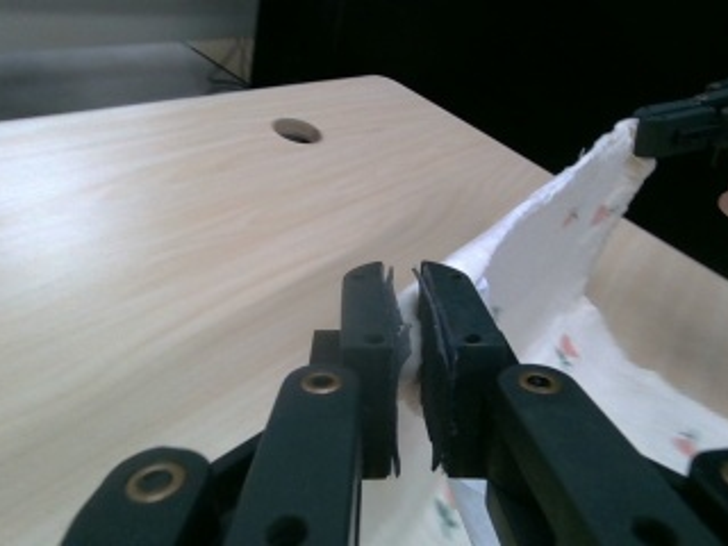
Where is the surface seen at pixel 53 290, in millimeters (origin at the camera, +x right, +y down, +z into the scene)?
(-169, 9, 264)

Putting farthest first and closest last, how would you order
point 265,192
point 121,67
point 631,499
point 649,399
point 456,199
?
point 121,67 > point 456,199 > point 265,192 > point 649,399 > point 631,499

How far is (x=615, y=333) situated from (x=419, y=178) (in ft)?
0.73

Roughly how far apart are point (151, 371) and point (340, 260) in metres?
0.15

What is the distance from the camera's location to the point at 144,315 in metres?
0.27

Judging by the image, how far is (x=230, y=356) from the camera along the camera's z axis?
0.27 m

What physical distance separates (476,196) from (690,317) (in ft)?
0.72

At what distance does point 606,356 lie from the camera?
0.36 metres

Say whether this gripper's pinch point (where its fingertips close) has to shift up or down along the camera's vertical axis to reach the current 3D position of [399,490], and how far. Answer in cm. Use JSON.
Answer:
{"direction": "down", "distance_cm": 9.1}

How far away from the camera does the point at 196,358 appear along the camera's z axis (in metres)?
0.26

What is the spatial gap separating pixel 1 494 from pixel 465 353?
0.21 meters

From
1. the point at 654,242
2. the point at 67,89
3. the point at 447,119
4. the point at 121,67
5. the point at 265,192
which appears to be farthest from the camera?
the point at 121,67

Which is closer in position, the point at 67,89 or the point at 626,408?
the point at 626,408

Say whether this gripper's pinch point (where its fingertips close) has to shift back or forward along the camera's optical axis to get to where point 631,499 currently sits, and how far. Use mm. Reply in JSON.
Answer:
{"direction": "back", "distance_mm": 63}

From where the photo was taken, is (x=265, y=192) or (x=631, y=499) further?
(x=265, y=192)

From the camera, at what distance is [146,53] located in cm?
199.4

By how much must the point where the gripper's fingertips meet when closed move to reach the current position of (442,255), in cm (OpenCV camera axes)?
(5.5, -2.1, 28.4)

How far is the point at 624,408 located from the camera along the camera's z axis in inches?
12.62

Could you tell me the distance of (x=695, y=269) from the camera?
0.52 meters

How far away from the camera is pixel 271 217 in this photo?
369mm

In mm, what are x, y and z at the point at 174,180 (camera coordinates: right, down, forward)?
(-142, -69, 367)

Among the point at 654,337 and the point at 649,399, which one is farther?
the point at 654,337

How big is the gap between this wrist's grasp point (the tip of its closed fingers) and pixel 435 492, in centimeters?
15.4

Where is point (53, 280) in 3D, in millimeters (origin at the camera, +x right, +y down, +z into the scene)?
(-172, 4, 269)

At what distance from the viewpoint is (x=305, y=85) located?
571 millimetres

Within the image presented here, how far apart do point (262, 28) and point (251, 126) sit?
3.204 ft

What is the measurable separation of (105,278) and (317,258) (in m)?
0.14
